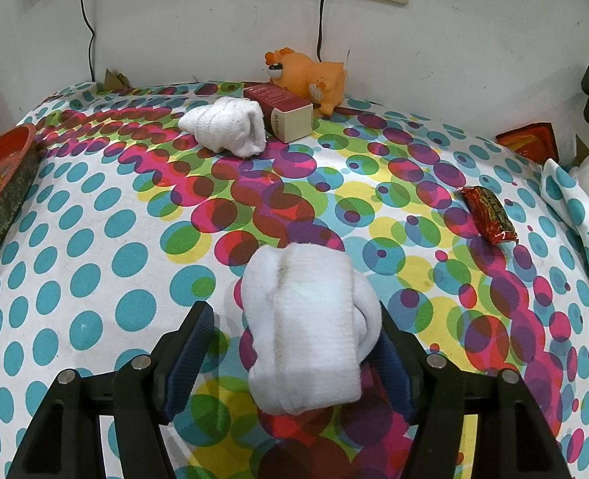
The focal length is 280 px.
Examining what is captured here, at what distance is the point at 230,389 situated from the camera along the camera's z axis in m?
0.102

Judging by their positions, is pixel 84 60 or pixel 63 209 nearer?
pixel 63 209

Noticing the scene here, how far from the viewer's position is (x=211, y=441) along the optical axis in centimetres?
8.7

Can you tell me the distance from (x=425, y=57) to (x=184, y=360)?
0.966 ft

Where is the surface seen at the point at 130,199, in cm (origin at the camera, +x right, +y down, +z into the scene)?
(-11.4, -2.8, 17.1)

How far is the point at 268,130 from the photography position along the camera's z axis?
21.1 cm

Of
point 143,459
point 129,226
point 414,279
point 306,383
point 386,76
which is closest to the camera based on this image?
point 143,459

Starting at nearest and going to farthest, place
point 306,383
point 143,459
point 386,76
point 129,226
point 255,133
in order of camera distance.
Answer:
point 143,459 < point 306,383 < point 129,226 < point 255,133 < point 386,76

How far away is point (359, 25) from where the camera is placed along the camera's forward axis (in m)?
0.202

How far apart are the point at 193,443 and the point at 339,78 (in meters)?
0.268

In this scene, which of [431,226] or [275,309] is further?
[431,226]

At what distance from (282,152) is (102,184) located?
0.147 m

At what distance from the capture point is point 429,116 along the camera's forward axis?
0.249m

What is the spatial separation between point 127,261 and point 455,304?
18.1cm

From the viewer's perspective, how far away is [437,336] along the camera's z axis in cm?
11.6

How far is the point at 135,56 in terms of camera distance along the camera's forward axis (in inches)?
10.95

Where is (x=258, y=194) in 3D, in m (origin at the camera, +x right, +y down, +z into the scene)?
(-0.023, -0.028, 0.172)

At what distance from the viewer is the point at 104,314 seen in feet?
0.389

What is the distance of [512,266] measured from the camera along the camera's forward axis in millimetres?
139

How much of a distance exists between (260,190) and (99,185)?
135 millimetres

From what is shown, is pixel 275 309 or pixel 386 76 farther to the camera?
pixel 386 76

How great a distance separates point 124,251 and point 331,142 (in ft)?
0.545

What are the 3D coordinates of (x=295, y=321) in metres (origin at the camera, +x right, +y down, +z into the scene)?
(0.000, 0.023, 0.077)
